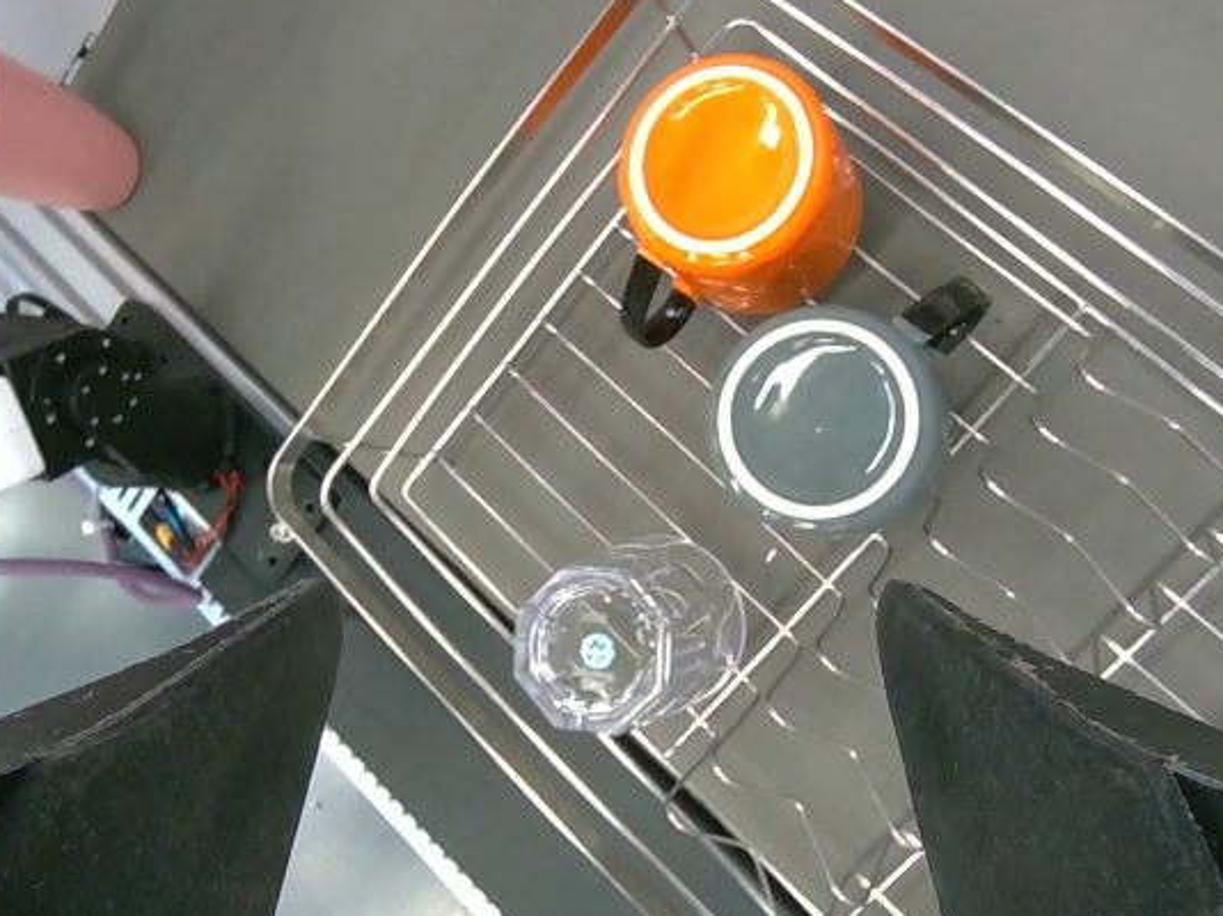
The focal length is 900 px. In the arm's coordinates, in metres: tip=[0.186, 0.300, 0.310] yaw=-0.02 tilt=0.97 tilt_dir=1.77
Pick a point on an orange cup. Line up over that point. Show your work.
Orange cup: at (738, 182)
Spot straight below the gripper: (799, 555)
Gap right in the image ≈ -0.009 m
Gap up in the image ≈ 0.141 m
Image right, in the arm's axes = (cos(yaw), sin(yaw)) = (cos(-0.02), sin(-0.02)) = (1.000, -0.020)
Image up, in the arm's axes = (-sin(yaw), cos(yaw)) = (0.020, 1.000)
Move = gap right × image right + gap up × image up = -0.009 × (1.000, -0.020) + 0.141 × (0.020, 1.000) = (-0.006, 0.141) m
Target = tip + move = (0.186, 0.300) + (-0.006, 0.141) = (0.180, 0.441) m
Distance to move = √((-0.006)² + 0.141²) = 0.141 m
Lined up to begin with (within 0.02 m)? 0.141 ≥ 0.02, so no
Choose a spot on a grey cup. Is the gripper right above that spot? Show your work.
Grey cup: at (830, 413)
Spot straight below the gripper: (799, 555)
Gap right in the image ≈ 0.023 m
Gap up in the image ≈ 0.053 m
Image right, in the arm's axes = (cos(yaw), sin(yaw)) = (cos(-0.02), sin(-0.02)) = (1.000, -0.020)
Image up, in the arm's axes = (-sin(yaw), cos(yaw)) = (0.020, 1.000)
Move = gap right × image right + gap up × image up = 0.023 × (1.000, -0.020) + 0.053 × (0.020, 1.000) = (0.024, 0.053) m
Target = tip + move = (0.186, 0.300) + (0.024, 0.053) = (0.210, 0.353) m
Distance to move = √(0.024² + 0.053²) = 0.058 m
Lined up (within 0.02 m)? 0.058 ≥ 0.02, so no
